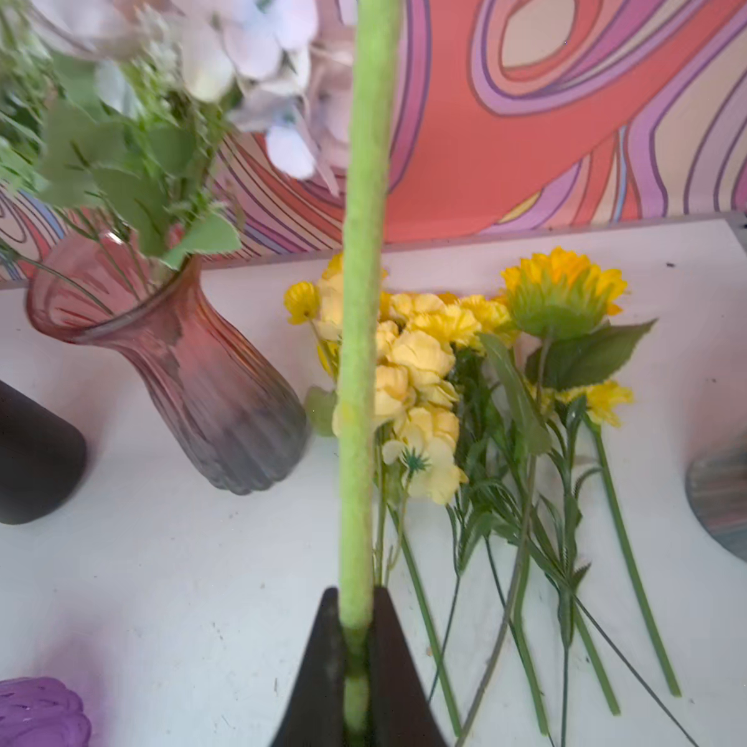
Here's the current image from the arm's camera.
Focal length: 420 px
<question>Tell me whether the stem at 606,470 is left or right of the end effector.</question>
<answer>Right.</answer>
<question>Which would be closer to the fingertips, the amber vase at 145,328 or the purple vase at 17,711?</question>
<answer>The amber vase.</answer>
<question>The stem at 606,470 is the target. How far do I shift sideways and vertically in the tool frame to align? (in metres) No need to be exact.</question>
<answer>0.20 meters to the right, then 0.12 meters down.</answer>
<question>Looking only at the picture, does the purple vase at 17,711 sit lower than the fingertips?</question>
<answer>Yes.</answer>
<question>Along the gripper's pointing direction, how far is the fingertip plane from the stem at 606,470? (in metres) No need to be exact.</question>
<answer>0.20 meters.</answer>
